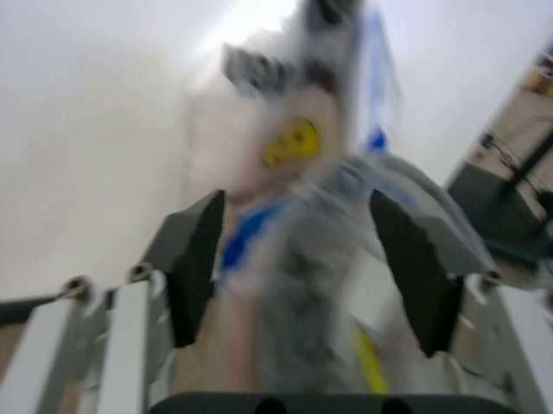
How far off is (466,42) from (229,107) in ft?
1.378

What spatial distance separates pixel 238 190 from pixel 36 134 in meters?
0.256

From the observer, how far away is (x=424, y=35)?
438 mm

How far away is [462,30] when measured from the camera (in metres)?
0.456

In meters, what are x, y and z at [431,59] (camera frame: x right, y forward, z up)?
(0.267, 0.470, 0.193)

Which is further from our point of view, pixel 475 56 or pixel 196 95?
pixel 475 56

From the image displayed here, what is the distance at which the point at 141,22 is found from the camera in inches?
12.16

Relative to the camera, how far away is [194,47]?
34.1 centimetres

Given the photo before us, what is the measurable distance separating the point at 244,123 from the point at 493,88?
0.538 metres

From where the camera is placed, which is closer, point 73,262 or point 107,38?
point 107,38

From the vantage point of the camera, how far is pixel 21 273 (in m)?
0.454

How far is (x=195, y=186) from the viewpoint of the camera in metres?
0.398

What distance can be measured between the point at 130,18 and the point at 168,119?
103mm

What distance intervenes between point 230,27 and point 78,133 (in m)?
0.220

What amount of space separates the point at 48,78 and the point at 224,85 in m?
0.195

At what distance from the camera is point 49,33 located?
0.948 feet

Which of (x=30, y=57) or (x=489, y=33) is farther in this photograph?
(x=489, y=33)

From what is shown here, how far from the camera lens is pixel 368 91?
316 millimetres

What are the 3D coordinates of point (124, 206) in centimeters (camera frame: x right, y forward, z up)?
(-23.7, 44.2, 0.5)

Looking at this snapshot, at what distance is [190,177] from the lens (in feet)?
1.289

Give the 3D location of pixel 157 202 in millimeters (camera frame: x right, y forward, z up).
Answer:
(-191, 457, 10)
